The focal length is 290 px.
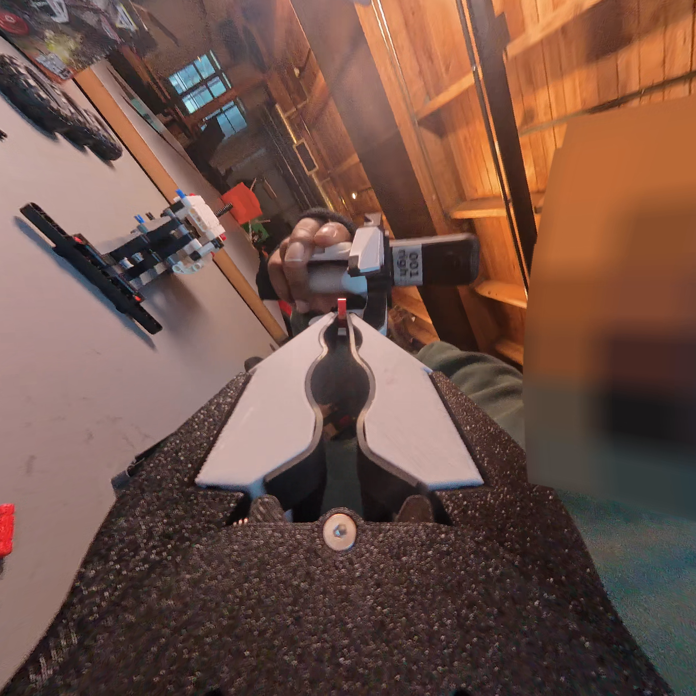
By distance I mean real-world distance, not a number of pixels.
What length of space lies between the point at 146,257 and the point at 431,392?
0.872 ft

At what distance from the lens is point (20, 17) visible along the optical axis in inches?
12.61

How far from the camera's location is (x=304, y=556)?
4.9 cm

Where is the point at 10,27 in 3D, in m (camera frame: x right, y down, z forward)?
(-0.372, -0.353, 0.322)

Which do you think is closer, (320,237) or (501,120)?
(320,237)

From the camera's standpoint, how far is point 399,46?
3.171 metres

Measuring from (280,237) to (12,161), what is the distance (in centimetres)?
502.2

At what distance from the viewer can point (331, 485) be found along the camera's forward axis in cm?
33.5

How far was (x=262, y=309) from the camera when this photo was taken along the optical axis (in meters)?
0.688

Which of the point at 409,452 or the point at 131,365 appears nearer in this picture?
the point at 409,452

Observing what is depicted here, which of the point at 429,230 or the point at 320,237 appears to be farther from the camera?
the point at 429,230

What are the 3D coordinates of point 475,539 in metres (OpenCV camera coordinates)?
(0.022, 0.034, 0.051)

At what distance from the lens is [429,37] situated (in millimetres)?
2947

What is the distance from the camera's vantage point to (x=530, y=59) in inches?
93.25

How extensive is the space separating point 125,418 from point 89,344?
0.050 metres

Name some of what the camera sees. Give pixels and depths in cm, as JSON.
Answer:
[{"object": "table", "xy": [56, 376], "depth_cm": 14.0}]

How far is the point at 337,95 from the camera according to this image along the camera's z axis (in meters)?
3.764

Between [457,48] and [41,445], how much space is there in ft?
13.444
